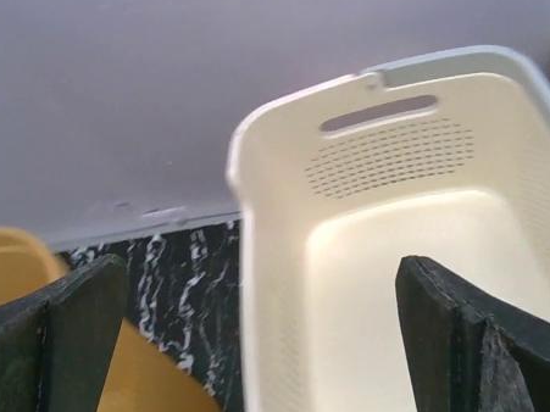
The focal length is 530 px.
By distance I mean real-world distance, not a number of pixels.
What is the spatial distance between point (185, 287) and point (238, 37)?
0.31m

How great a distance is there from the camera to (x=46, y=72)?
53.5 centimetres

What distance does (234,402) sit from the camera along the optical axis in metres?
0.55

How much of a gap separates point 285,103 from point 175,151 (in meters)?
0.19

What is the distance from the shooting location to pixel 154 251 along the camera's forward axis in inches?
27.24

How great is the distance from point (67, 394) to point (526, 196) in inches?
19.56

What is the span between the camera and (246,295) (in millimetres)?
424

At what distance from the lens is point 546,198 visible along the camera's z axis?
457 millimetres

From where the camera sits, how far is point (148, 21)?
0.49 meters

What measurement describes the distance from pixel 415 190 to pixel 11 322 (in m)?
0.54

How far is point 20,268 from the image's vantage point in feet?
1.17

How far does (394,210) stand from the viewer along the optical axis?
23.73 inches

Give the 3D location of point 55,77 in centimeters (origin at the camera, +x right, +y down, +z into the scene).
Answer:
(-22.3, -13.1, 54.1)

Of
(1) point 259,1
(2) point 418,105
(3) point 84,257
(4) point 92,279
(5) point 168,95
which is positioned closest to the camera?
(4) point 92,279

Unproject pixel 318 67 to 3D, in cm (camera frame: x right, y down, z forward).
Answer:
(4.4, -13.7, 52.2)

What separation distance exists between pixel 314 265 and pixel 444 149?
0.623 feet

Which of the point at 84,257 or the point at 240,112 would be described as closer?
the point at 240,112

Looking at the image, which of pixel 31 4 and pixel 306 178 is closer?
pixel 31 4

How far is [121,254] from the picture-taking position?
0.71m

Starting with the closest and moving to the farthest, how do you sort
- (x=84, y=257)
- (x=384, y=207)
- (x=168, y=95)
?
(x=168, y=95)
(x=384, y=207)
(x=84, y=257)

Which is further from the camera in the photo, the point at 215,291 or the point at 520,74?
the point at 215,291

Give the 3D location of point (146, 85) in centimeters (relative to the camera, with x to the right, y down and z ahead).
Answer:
(-13.1, -12.3, 54.6)

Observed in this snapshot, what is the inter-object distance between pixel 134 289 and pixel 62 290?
1.897 ft
